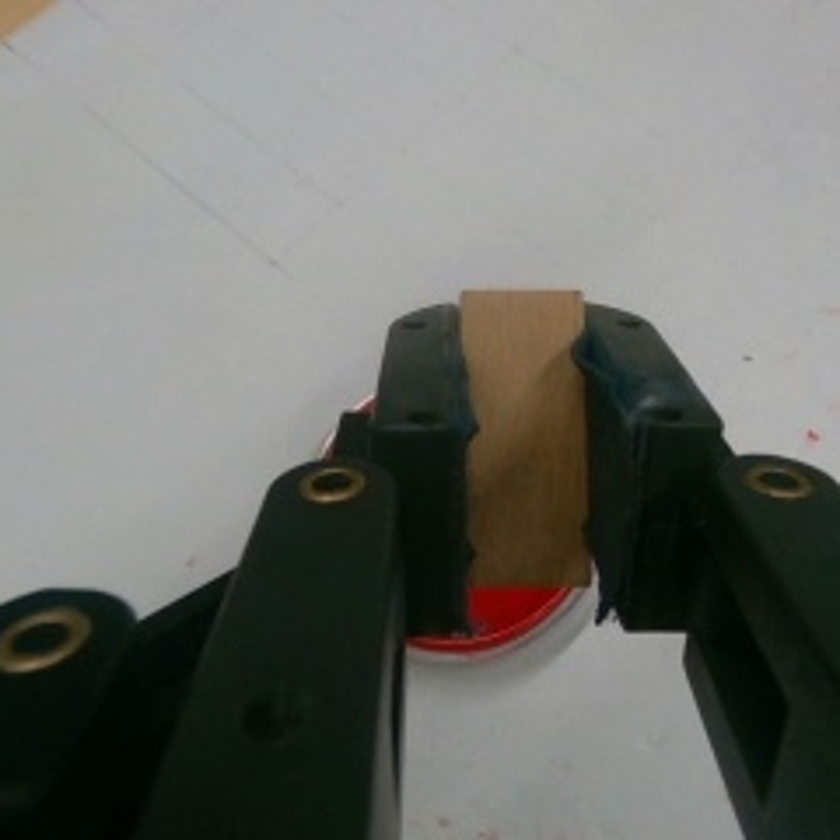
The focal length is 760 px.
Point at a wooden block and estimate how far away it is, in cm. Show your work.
Location: (519, 323)
Endpoints: (522, 290), (530, 581)
Size in pixels = √((530 − 522)² + (581 − 290)²) = 291 px
Real size ≈ 3.9 cm
Depth = focal length × real size ÷ size in pixels = 760 × 3.9 ÷ 291 = 10.2 cm
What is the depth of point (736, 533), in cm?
7.4
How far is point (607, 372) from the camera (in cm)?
9.7
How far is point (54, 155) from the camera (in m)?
0.27
